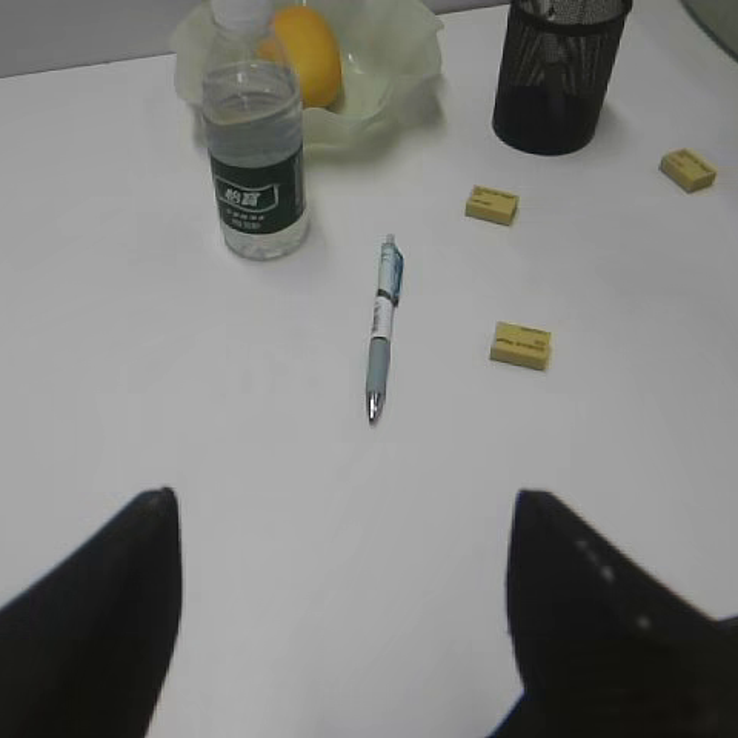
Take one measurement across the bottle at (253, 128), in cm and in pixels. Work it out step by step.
True size ≈ 5.5 cm
Edges: (204, 131), (299, 126)
Apparent size = √((299 − 204)² + (131 − 126)²) = 95 px
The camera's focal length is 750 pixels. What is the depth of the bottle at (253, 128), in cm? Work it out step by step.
Distance = focal length × true size / apparent size = 750 × 5.5 / 95 = 43.4 cm
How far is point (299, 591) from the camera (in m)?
0.36
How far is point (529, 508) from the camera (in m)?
0.11
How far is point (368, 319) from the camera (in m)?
0.47
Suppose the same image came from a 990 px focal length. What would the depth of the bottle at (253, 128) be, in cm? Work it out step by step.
Distance = focal length × true size / apparent size = 990 × 5.5 / 95 = 57.3 cm
